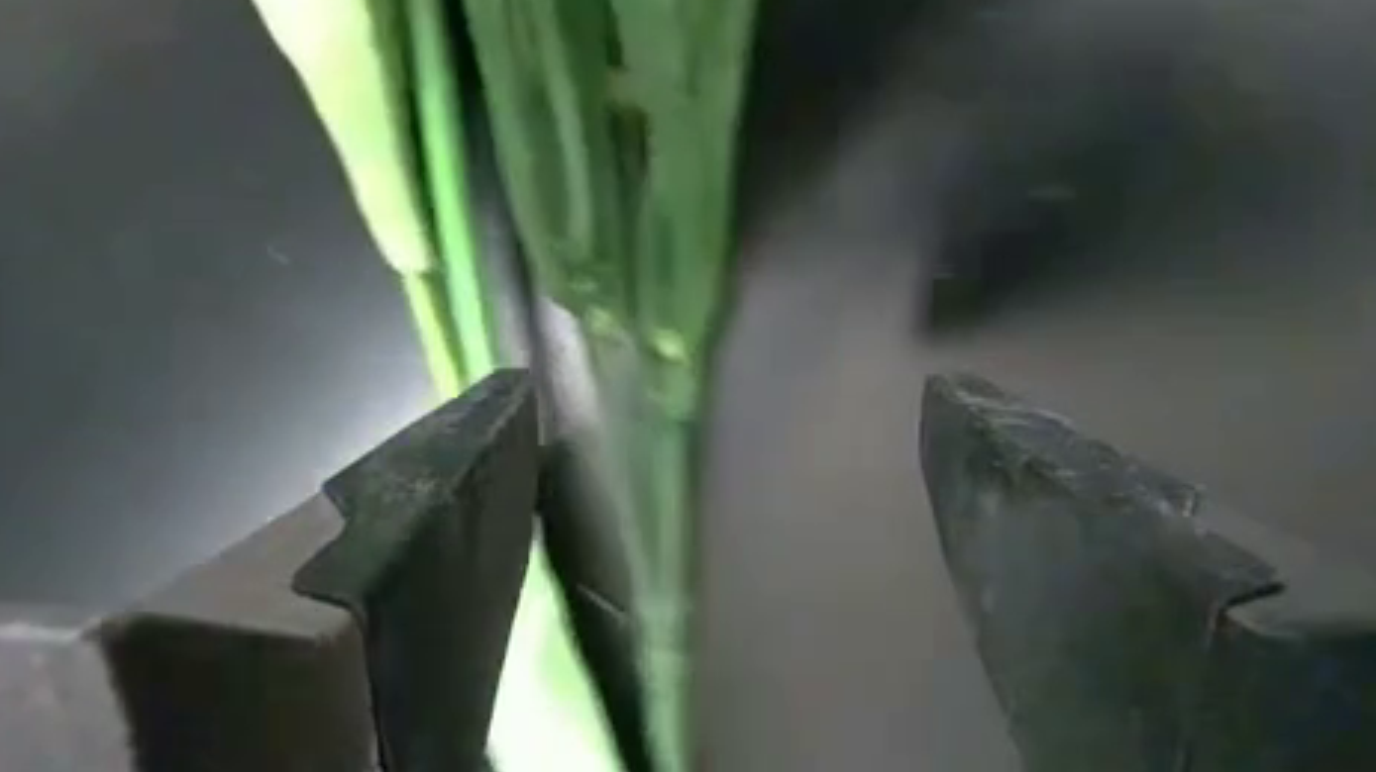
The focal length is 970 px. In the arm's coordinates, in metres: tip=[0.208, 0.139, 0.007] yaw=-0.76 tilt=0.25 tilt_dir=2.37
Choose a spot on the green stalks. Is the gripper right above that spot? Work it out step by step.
Green stalks: pixel (622, 155)
Where the gripper would land: (768, 343)
Offset right in the picture ≈ -0.018 m
Offset up in the picture ≈ 0.027 m
Picture right, in the arm's axes = (cos(yaw), sin(yaw)) = (cos(-0.76), sin(-0.76)) = (0.725, -0.689)
Picture up, in the arm's axes = (-sin(yaw), cos(yaw)) = (0.689, 0.725)
Move = offset right × picture right + offset up × picture up = -0.018 × (0.725, -0.689) + 0.027 × (0.689, 0.725) = (0.006, 0.032) m
New position = tip + move = (0.208, 0.139) + (0.006, 0.032) = (0.214, 0.171) m
Length of the move = √(0.006² + 0.032²) = 0.033 m
Lined up (within 0.02 m)? 0.033 ≥ 0.02, so no
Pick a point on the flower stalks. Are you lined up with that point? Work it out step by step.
Flower stalks: pixel (622, 63)
Where the gripper would land: (768, 343)
Offset right in the picture ≈ -0.017 m
Offset up in the picture ≈ 0.038 m
Picture right, in the arm's axes = (cos(yaw), sin(yaw)) = (cos(-0.76), sin(-0.76)) = (0.725, -0.689)
Picture up, in the arm's axes = (-sin(yaw), cos(yaw)) = (0.689, 0.725)
Move = offset right × picture right + offset up × picture up = -0.017 × (0.725, -0.689) + 0.038 × (0.689, 0.725) = (0.014, 0.039) m
New position = tip + move = (0.208, 0.139) + (0.014, 0.039) = (0.222, 0.178) m
Length of the move = √(0.014² + 0.039²) = 0.041 m
Lined up (within 0.02 m)? 0.041 ≥ 0.02, so no
